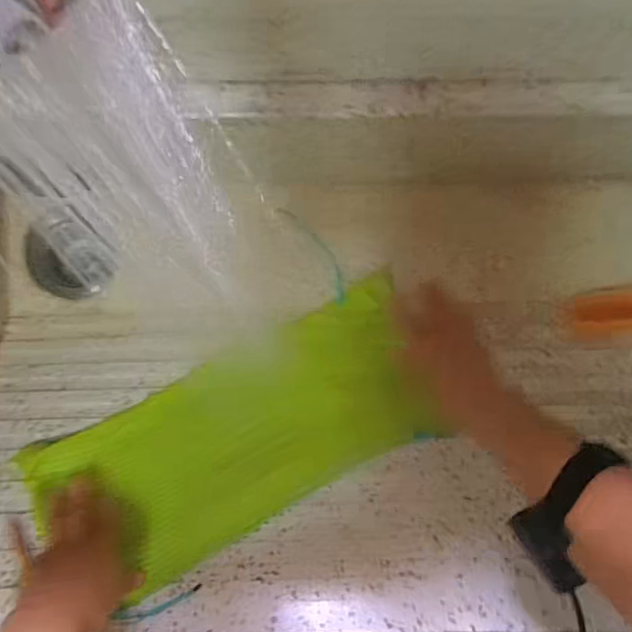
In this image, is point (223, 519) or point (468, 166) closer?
point (223, 519)

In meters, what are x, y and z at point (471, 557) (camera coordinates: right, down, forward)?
(0.143, 0.223, 0.476)

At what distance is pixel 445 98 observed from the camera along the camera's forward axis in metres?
0.484

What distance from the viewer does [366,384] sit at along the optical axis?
578 mm

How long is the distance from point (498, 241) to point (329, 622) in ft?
1.492

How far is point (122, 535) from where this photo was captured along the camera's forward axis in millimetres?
473

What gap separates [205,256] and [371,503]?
348 mm

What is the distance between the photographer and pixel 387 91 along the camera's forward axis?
47.9cm

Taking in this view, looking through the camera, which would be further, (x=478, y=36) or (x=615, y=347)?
(x=615, y=347)

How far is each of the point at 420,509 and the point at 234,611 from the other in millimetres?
197

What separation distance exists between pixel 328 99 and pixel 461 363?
0.880ft

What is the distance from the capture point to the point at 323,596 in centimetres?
45.6

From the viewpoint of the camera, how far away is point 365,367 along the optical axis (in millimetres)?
588

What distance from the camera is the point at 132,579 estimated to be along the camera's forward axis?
0.456 metres

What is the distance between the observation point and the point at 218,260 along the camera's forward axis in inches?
26.65

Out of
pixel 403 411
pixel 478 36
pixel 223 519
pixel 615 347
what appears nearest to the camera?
pixel 478 36

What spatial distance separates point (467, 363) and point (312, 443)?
17.7 centimetres

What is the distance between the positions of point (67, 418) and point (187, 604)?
0.795ft

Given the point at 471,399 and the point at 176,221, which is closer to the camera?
the point at 471,399

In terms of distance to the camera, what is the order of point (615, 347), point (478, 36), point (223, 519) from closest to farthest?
point (478, 36), point (223, 519), point (615, 347)

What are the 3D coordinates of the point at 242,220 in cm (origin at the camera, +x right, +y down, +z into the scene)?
(-8.7, -10.3, 67.7)

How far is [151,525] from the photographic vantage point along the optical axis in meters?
0.488

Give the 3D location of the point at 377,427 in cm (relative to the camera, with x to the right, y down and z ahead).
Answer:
(6.3, 11.6, 55.2)
